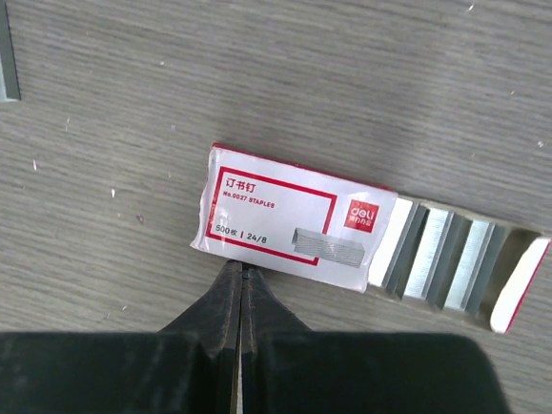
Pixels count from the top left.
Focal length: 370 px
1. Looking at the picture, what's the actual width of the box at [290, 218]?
3.8 cm
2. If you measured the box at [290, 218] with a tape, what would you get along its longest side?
12.0 cm
